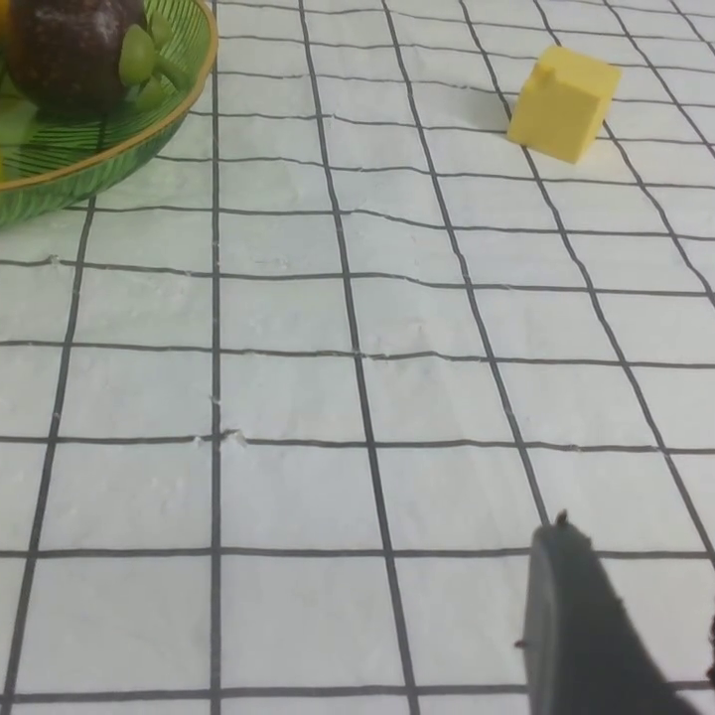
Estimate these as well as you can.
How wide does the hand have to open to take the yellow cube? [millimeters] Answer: roughly 39 mm
